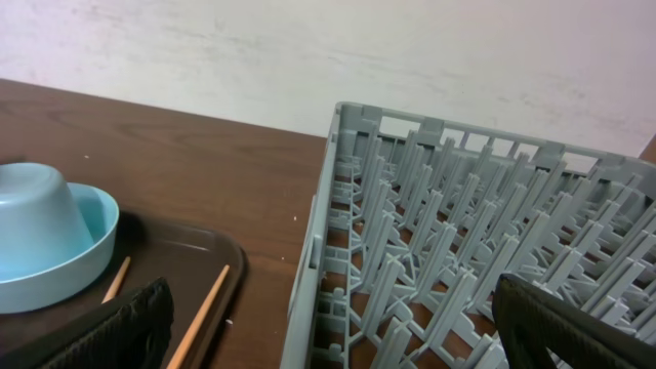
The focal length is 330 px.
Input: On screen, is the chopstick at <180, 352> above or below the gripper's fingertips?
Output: below
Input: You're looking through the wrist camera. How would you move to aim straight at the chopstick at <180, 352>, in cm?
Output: left by 10.2, down by 13.4
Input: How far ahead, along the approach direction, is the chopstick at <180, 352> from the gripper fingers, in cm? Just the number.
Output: 9.0
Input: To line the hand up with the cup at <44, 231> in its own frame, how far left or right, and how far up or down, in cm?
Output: left by 20.0, down by 5.7
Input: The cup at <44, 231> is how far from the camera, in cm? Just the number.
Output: 23.4
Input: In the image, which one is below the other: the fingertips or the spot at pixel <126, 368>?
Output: the spot at pixel <126, 368>
